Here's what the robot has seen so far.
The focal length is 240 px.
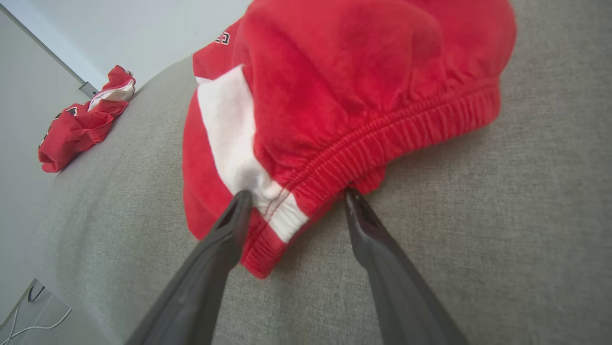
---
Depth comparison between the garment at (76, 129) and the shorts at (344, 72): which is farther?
The garment lies farther out.
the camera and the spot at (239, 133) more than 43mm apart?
Yes
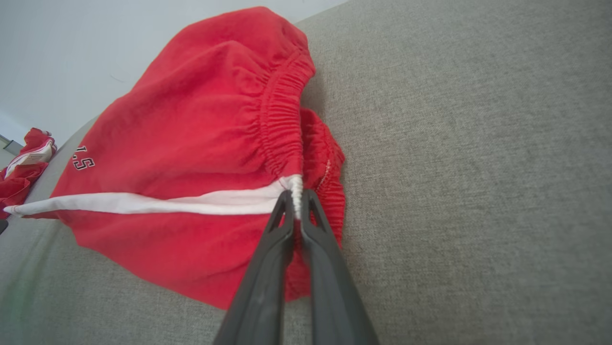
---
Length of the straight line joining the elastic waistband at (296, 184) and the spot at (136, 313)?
Around 137mm, point to point.
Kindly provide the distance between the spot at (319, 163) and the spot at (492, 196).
Around 80mm.
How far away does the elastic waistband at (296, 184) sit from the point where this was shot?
Roughly 107mm from the viewpoint.
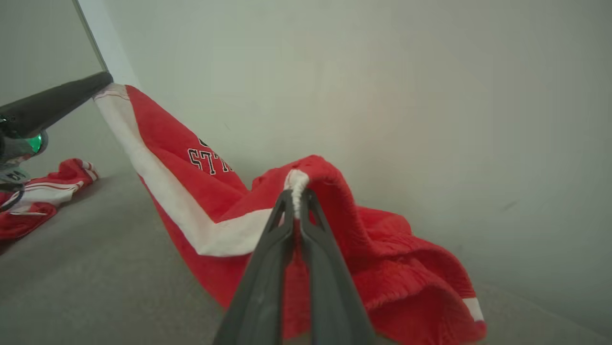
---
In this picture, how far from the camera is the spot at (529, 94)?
Looks like 192mm.
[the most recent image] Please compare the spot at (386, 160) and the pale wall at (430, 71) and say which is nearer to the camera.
The pale wall at (430, 71) is closest.
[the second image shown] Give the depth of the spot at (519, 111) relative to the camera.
The depth is 114mm.
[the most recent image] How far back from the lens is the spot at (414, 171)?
I'd estimate 291mm.
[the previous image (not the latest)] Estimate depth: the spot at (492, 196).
About 101mm from the camera.
